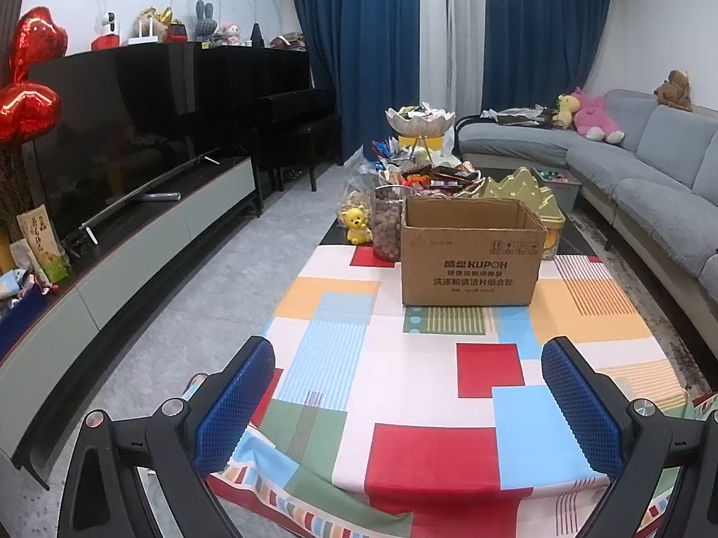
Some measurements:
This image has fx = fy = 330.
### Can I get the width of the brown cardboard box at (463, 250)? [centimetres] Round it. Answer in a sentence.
From the image, the width of the brown cardboard box at (463, 250) is estimated at 23 cm.

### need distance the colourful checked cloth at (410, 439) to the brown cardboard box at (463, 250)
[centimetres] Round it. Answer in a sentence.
A string stretched from the colourful checked cloth at (410, 439) to the brown cardboard box at (463, 250) would measure 29 cm.

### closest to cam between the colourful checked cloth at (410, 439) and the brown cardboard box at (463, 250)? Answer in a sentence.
Of the colourful checked cloth at (410, 439) and the brown cardboard box at (463, 250), the shallower in depth is the colourful checked cloth.

